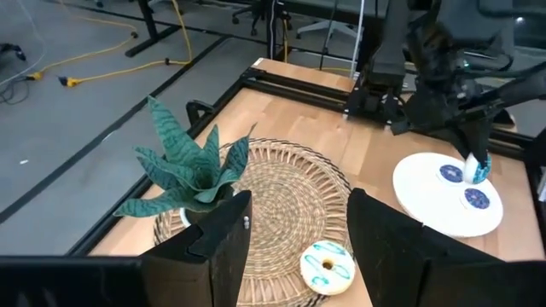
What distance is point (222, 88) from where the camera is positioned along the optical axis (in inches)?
96.19

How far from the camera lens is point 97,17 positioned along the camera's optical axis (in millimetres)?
3638

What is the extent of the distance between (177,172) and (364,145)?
1.482ft

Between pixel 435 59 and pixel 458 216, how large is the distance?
31.9cm

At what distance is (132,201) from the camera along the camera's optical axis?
29.6 centimetres

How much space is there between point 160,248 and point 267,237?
0.45 metres

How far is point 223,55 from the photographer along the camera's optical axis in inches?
112.73

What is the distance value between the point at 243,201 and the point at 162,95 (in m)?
2.56

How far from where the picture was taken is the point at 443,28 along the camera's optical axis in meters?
0.28

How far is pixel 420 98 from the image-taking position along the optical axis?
328mm

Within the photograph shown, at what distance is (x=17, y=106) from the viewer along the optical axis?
2.31 metres

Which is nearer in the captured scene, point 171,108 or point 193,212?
point 193,212

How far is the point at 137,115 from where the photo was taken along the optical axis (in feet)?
7.22

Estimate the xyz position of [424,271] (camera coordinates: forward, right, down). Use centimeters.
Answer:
(6.1, 3.3, 2.6)

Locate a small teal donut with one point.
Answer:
[479,173]

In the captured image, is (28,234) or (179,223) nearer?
(179,223)

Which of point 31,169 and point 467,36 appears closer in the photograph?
point 467,36

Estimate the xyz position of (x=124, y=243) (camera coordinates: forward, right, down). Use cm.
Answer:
(48.3, -26.7, 15.3)
